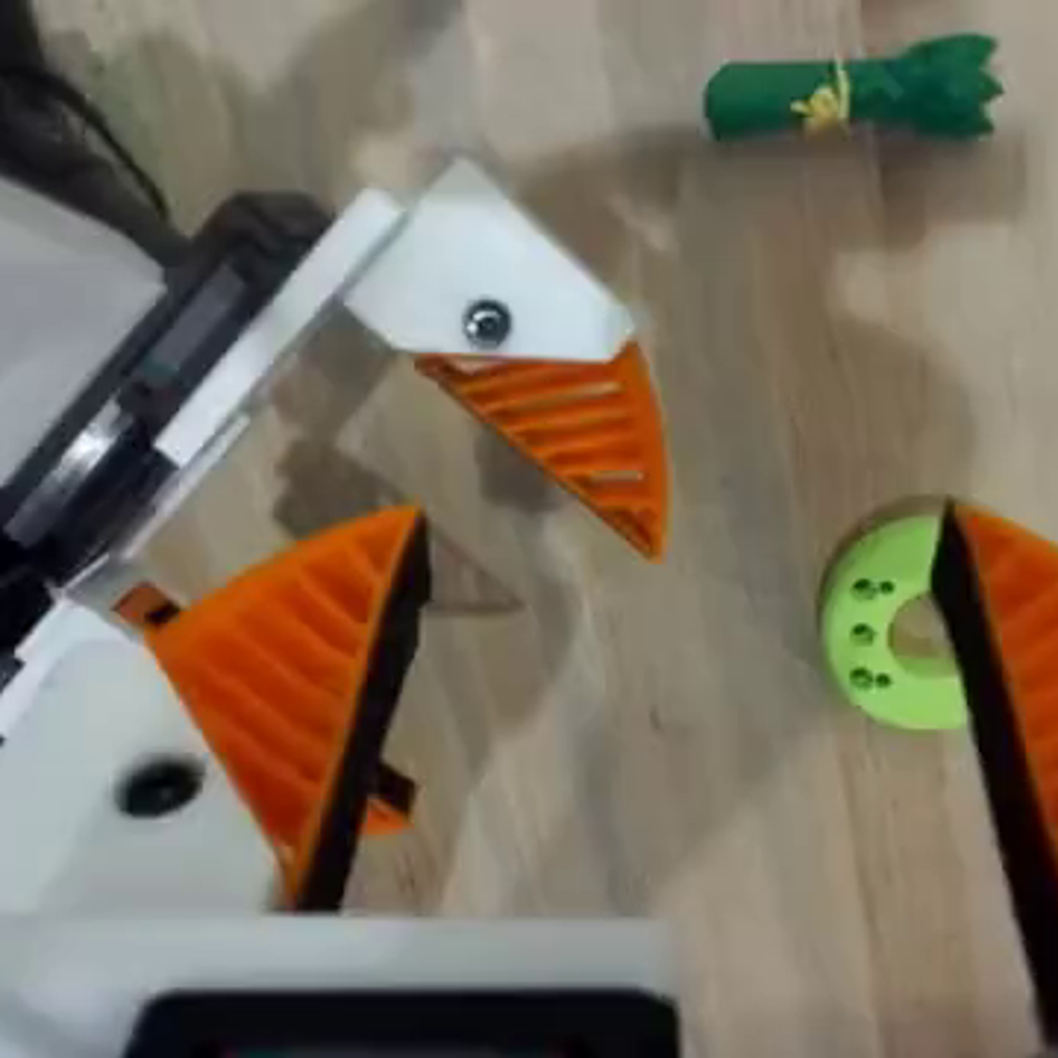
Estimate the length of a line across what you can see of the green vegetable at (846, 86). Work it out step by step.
Actual size ≈ 9.7 cm
Endpoints: (706, 86), (1000, 86)
Apparent size = 1000 - 706 = 294 px
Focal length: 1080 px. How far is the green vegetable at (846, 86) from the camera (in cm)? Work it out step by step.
Distance from the camera = focal length * actual size / apparent size = 1080 * 9.7 / 294 = 35.6 cm
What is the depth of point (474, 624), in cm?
45.1
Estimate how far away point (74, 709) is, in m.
0.127
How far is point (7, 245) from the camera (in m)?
0.184
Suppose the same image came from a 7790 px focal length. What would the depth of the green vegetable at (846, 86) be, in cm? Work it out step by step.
Distance from the camera = focal length * actual size / apparent size = 7790 * 9.7 / 294 = 257.0 cm
